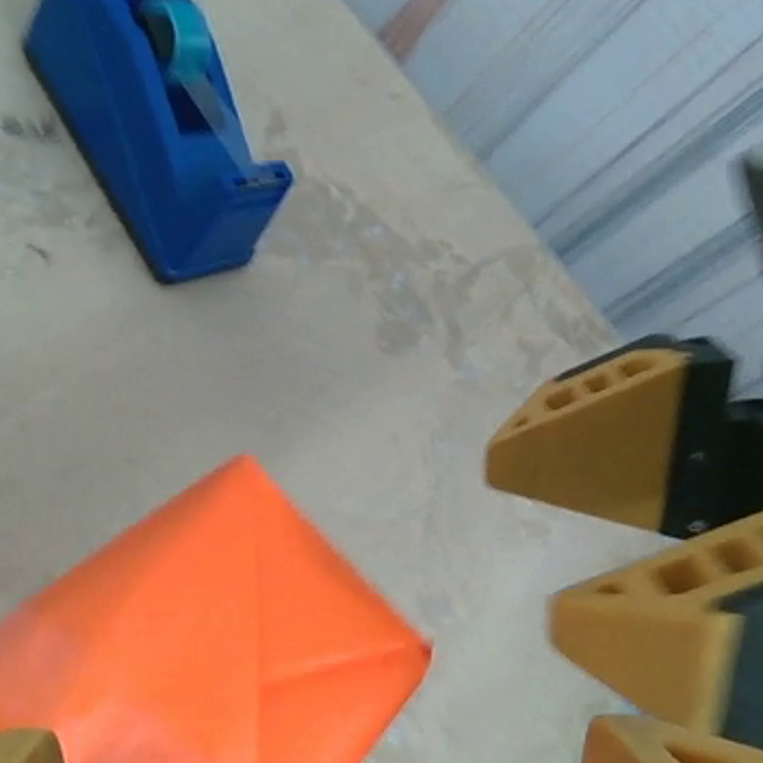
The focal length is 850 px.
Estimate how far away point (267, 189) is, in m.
0.390
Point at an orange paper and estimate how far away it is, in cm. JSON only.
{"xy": [215, 670], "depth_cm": 17.2}
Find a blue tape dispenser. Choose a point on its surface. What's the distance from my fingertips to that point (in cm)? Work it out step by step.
Where the fingertips would meet: pixel (317, 758), depth ≈ 9.4 cm
Blue tape dispenser: pixel (124, 55), depth ≈ 38.2 cm
Forward = object depth - fingertip depth = 38.2 - 9.4 = 28.8 cm
Right of the fingertips ≈ -8.5 cm
Down from the fingertips ≈ -21.3 cm
Total distance = √(forward² + right² + down²) = √(28.8² + (-8.5)² + (-21.3)²) = 36.8 cm
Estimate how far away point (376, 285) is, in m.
0.508
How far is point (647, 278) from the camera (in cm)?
68.4
